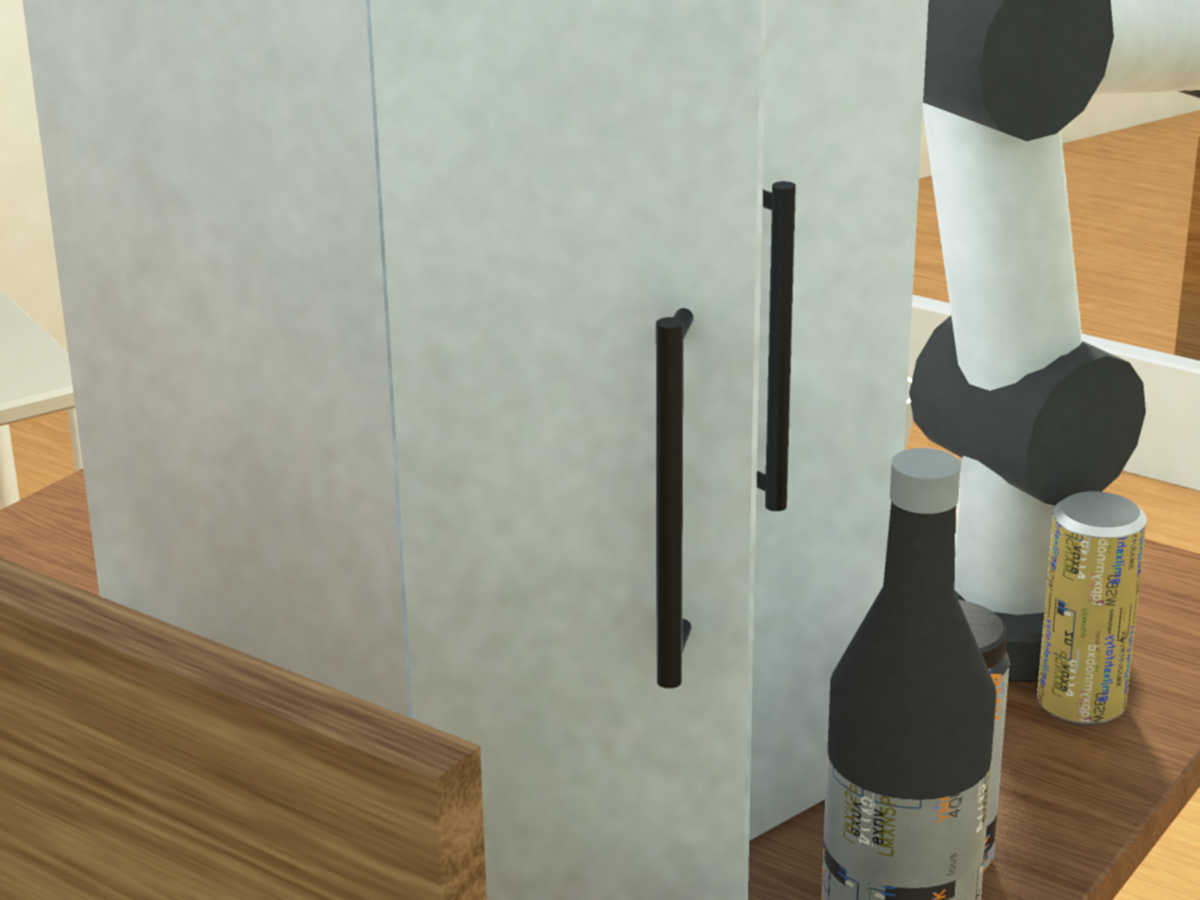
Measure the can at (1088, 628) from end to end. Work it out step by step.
Actual size ≈ 14.0 cm
Edges: (1079, 724), (1102, 492)
Apparent size = sqrt((1102 - 1079)^2 + (724 - 492)^2) = 233 px
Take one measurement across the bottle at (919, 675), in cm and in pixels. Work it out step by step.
Actual size ≈ 7.1 cm
Edges: (833, 672), (991, 678)
Apparent size = sqrt((991 - 833)^2 + (678 - 672)^2) = 158 px
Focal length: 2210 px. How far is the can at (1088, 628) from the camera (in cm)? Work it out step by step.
Depth = focal length * actual size / apparent size = 2210 * 14.0 / 233 = 132.8 cm
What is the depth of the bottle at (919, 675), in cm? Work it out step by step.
Depth = focal length * actual size / apparent size = 2210 * 7.1 / 158 = 99.3 cm
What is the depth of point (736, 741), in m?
0.98
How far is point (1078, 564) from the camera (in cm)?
127.0
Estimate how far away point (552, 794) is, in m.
1.02
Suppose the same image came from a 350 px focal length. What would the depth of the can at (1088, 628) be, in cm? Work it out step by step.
Depth = focal length * actual size / apparent size = 350 * 14.0 / 233 = 21.0 cm
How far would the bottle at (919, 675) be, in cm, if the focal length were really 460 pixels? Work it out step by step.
Depth = focal length * actual size / apparent size = 460 * 7.1 / 158 = 20.7 cm
